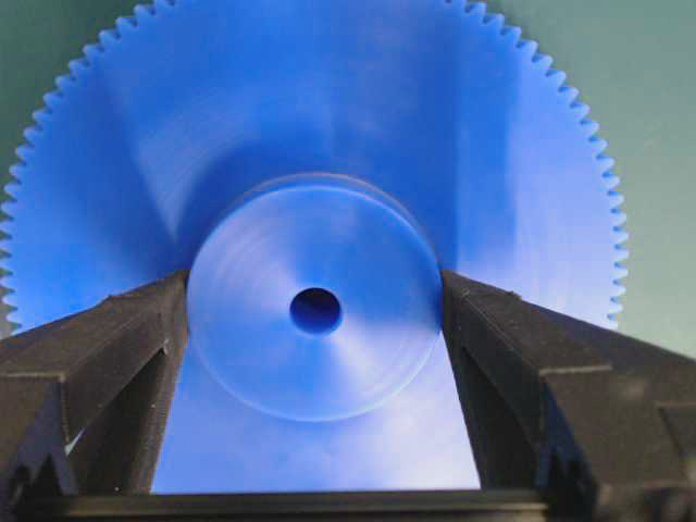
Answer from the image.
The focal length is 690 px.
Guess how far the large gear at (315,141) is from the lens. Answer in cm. 16.5cm
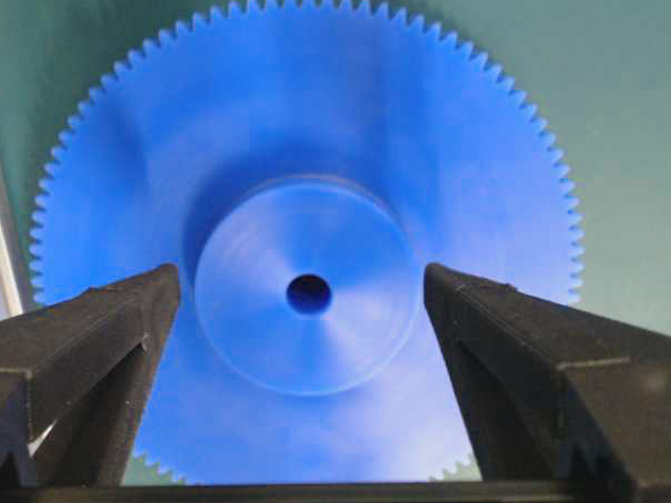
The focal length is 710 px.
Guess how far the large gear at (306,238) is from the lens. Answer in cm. 19.5cm
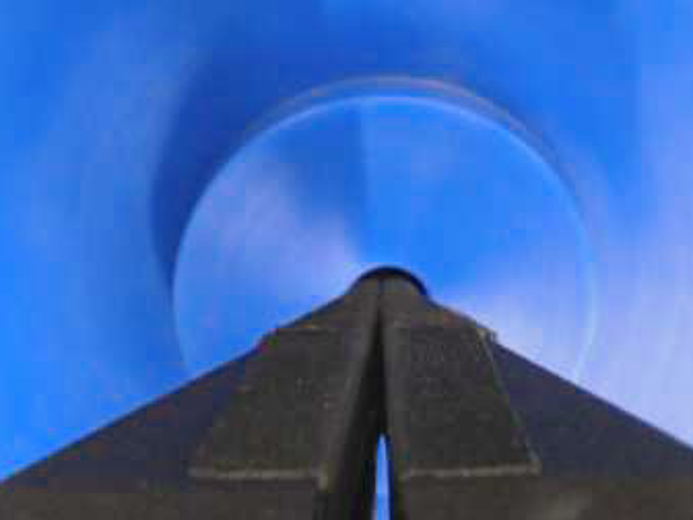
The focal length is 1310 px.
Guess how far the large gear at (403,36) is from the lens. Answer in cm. 19.3cm
